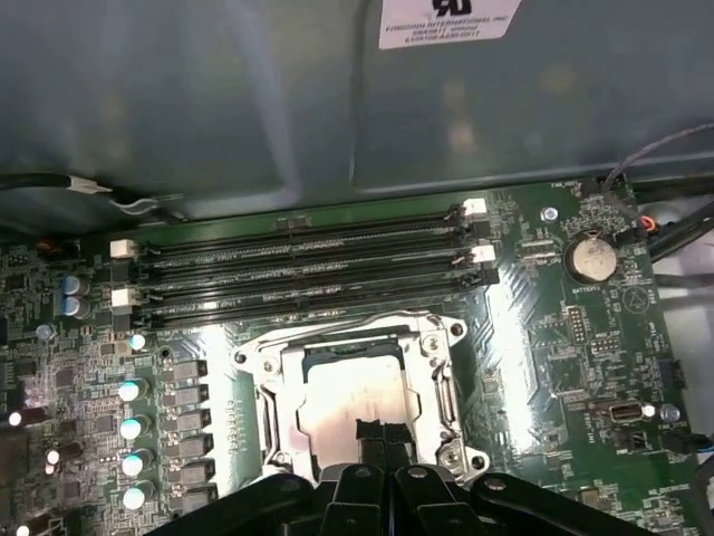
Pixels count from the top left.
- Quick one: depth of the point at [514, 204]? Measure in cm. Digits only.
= 20.8
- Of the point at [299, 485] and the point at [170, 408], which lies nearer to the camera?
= point at [299, 485]
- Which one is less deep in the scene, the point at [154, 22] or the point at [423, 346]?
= point at [154, 22]
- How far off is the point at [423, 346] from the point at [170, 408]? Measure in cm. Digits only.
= 11.1
